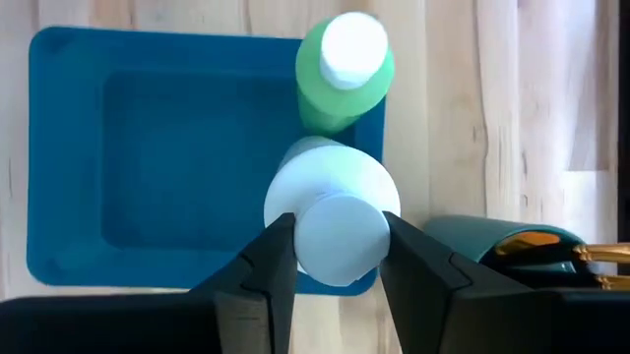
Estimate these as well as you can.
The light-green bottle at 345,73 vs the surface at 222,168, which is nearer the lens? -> light-green bottle at 345,73
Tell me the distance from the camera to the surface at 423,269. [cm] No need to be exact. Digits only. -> 7
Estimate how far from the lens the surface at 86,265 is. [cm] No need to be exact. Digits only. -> 26
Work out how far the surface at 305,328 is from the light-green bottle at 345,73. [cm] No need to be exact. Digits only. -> 25
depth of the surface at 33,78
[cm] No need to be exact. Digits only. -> 22
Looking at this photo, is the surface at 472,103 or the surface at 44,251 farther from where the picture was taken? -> surface at 472,103
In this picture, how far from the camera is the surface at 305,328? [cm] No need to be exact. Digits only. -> 30
